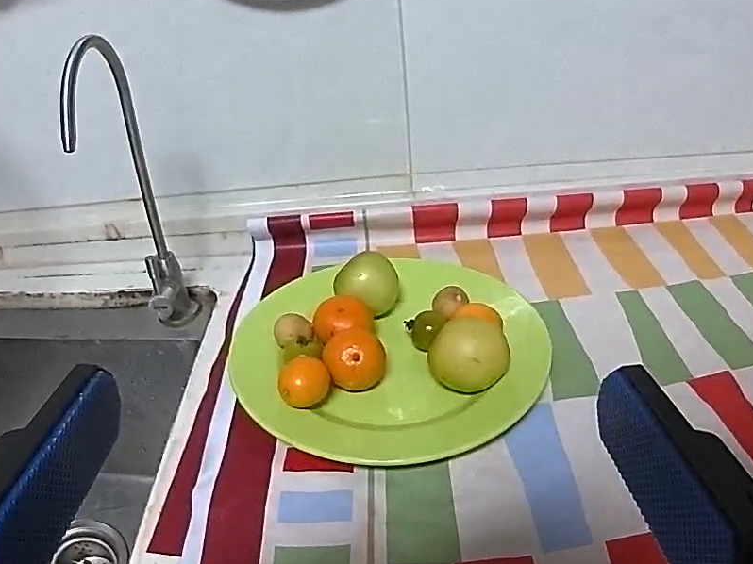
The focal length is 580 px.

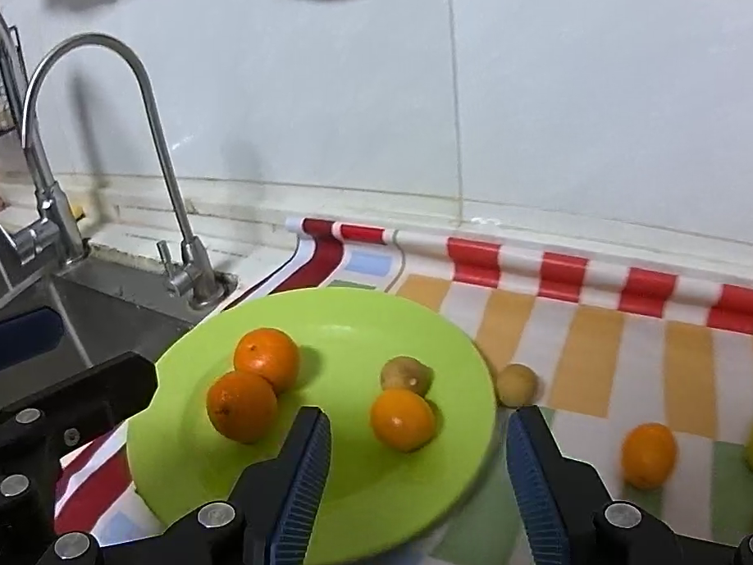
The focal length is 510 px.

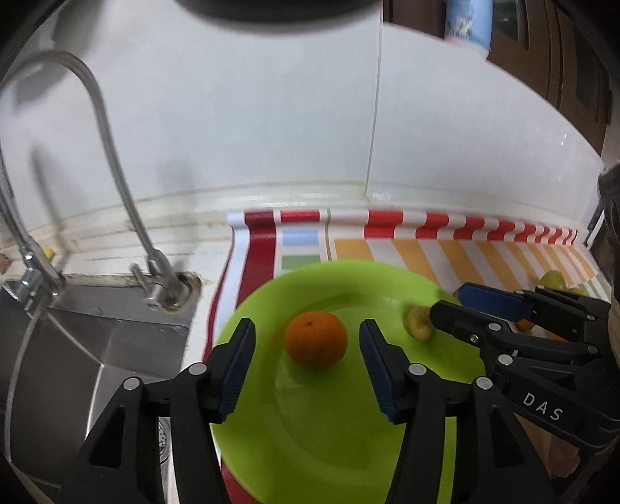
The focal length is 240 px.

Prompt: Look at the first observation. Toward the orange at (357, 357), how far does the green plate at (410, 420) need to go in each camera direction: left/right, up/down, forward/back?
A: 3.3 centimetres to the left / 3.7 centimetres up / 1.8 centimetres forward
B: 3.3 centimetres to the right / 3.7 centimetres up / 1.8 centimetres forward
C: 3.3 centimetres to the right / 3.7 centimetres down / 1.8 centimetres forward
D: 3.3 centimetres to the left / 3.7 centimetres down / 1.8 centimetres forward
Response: A

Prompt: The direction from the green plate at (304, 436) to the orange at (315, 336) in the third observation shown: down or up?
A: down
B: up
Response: B

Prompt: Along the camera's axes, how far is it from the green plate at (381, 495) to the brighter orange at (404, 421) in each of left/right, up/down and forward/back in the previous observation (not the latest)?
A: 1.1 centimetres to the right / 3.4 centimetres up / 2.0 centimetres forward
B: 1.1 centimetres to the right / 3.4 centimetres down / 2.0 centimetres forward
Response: A

